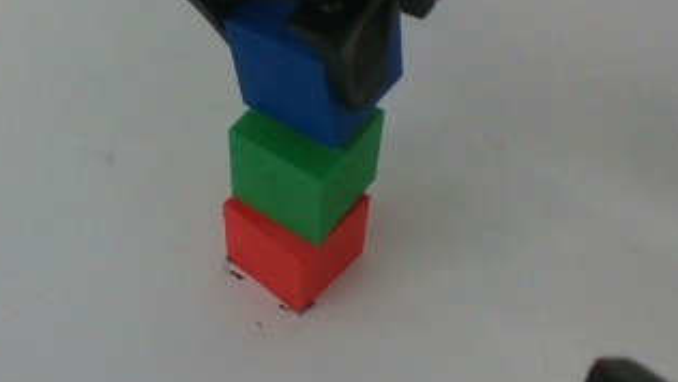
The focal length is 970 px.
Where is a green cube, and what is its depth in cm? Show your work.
Position in the image: (299, 179)
Edge pixels: (232, 177), (374, 177)
Apparent span = 374 − 232 = 142 px
Actual span ≈ 6.4 cm
Distance = focal length × actual span / apparent span = 970 × 6.4 / 142 = 43.7 cm
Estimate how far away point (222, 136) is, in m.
0.540
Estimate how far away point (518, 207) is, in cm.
50.9
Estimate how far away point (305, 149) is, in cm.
40.2
